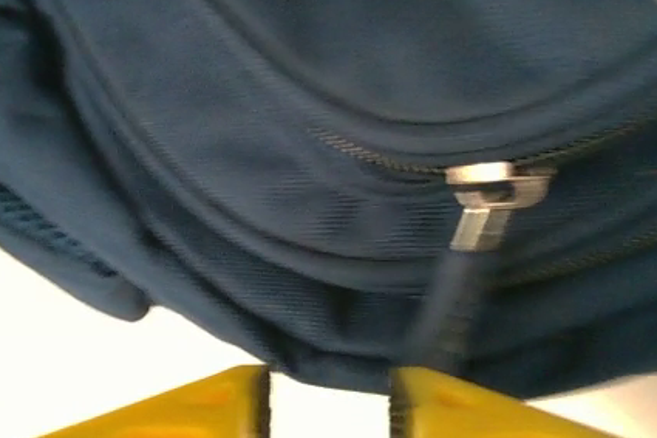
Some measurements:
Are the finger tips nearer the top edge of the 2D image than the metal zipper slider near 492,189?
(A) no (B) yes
A
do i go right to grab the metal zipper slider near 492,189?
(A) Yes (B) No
A
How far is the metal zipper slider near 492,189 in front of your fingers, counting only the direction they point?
0.013m
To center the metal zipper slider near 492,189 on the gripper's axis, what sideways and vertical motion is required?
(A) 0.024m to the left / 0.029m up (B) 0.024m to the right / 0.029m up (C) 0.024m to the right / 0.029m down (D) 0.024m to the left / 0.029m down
B
